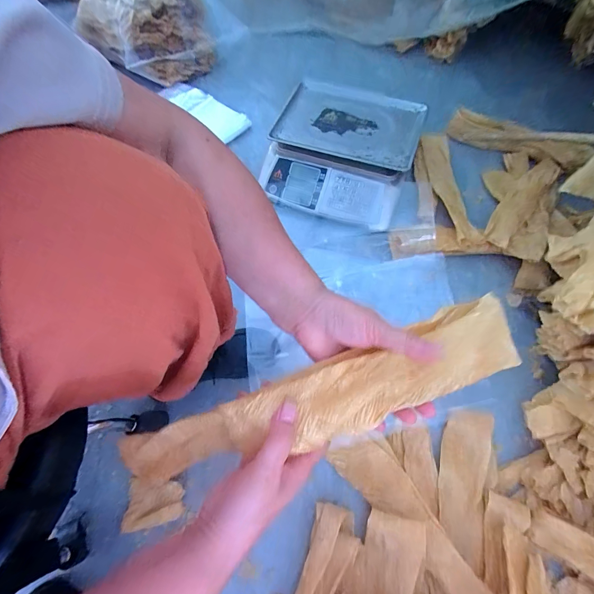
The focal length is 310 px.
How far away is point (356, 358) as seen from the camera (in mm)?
272

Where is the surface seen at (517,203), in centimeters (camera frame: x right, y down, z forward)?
(51.2, -21.5, 69.5)

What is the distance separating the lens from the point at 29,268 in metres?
0.18

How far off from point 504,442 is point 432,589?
24.6 cm

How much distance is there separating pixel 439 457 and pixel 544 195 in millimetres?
636

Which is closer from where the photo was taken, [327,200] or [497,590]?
[497,590]

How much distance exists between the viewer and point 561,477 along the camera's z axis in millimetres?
464

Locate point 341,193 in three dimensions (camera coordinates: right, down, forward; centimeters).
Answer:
(10.7, -24.0, 71.4)

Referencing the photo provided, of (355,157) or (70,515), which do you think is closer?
(70,515)

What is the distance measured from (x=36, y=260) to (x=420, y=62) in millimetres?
1298

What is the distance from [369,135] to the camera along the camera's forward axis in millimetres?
742

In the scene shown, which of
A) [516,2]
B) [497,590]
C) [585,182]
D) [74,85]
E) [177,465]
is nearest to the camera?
[74,85]

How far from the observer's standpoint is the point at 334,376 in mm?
274

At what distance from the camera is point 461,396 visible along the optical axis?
519mm

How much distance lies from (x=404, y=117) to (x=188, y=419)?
86.7 cm

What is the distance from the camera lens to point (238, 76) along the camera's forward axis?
1047mm

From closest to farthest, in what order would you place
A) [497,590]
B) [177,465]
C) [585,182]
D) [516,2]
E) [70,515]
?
[177,465]
[497,590]
[70,515]
[585,182]
[516,2]

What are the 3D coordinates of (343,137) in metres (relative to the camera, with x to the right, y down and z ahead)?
(0.115, -0.387, 0.745)

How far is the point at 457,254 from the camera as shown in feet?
2.24

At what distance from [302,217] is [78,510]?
693 mm

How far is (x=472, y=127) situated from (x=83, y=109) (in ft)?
2.97

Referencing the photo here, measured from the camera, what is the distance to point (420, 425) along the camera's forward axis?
19.85 inches
